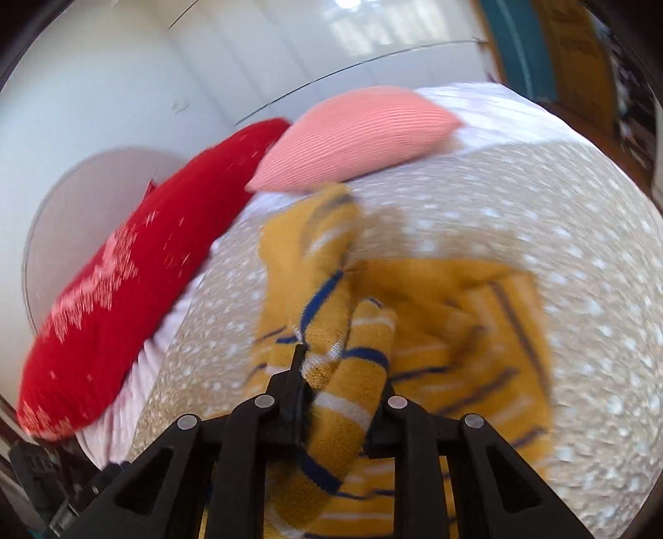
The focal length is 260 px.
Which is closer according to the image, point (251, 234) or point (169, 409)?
point (169, 409)

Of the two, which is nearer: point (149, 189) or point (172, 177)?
point (172, 177)

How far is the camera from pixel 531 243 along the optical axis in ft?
0.63

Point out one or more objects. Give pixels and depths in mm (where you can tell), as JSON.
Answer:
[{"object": "beige spotted bedcover", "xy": [580, 249]}, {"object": "salmon cushion", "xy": [361, 133], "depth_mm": 340}]

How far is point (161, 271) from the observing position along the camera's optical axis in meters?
0.43

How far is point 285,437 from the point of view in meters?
0.07

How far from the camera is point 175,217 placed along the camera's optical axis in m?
0.46

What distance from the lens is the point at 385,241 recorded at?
0.956 feet

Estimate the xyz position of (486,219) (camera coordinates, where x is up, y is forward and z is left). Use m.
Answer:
(0.073, 0.236, -0.177)

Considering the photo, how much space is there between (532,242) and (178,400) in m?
0.47

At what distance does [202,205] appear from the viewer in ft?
1.71

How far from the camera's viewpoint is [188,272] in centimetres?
48.7

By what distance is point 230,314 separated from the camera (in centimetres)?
35.0

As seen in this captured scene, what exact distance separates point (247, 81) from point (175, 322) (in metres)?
1.94

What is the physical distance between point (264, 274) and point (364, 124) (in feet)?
0.91

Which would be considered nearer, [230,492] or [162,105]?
[230,492]

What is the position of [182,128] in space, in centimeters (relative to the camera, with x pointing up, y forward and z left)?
(112.1, 135.0, 102.7)

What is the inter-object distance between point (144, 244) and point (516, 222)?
1.970 feet
